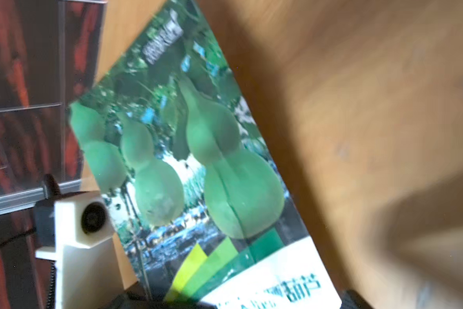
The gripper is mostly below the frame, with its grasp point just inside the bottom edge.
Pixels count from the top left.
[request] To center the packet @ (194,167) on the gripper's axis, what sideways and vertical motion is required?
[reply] You'd move 1.9 cm left and 2.4 cm up.
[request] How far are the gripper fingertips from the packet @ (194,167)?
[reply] That's about 6.3 cm.
